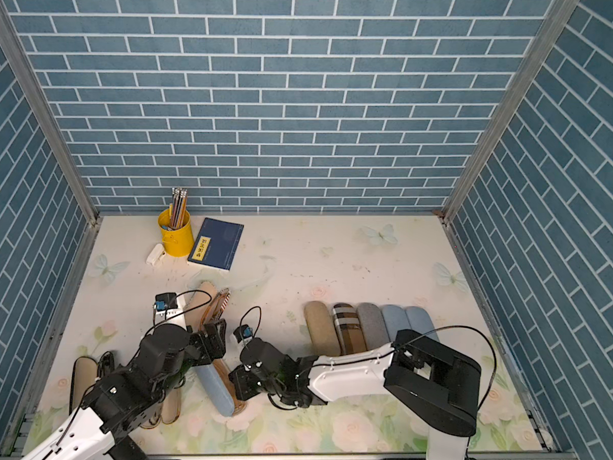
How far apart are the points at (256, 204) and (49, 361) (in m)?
0.739
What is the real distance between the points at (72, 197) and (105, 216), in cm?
11.6
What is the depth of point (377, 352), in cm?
55.0
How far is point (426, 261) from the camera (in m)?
1.128
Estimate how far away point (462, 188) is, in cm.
117.5
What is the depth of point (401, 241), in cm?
117.1
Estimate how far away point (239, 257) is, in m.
1.119
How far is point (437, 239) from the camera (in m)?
1.173
